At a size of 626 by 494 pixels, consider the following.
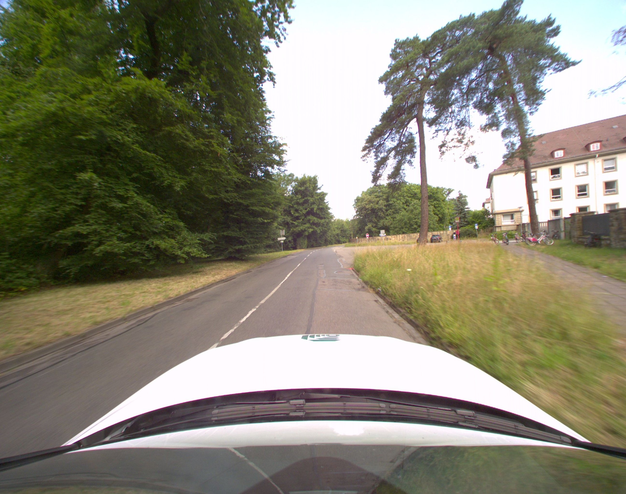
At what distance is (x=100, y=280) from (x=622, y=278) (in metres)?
19.2

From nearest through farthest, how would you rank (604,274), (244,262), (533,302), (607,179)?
(533,302) < (604,274) < (244,262) < (607,179)

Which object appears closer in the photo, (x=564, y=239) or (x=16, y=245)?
(x=16, y=245)

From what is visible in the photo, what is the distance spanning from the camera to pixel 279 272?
1256cm

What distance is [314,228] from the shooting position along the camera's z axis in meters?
55.4

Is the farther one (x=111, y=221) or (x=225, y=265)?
(x=225, y=265)

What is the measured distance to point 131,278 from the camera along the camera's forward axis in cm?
1198

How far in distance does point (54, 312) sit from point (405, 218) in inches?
2662

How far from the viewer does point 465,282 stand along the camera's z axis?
4.26m

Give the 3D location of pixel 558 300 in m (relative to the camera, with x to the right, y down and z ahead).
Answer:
(3.06, 0.69, 2.97)

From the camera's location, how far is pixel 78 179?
10.1 m

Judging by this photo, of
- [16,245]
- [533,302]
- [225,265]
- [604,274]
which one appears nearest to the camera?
[533,302]

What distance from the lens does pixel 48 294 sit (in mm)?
8295

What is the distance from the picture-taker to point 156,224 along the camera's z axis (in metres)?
10.8

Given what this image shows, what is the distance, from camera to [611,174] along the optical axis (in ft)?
119

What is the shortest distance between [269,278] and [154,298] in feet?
14.4

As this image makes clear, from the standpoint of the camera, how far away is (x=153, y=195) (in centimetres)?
1358

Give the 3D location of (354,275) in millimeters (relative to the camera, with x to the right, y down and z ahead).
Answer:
(1702, 1361, 10713)

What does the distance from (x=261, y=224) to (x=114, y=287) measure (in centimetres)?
1470

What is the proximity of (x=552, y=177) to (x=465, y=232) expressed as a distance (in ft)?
50.1

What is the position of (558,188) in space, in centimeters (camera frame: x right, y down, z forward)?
(4072, -956, 3956)

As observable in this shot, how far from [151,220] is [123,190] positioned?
5.84ft

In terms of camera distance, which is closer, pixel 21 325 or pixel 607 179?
pixel 21 325
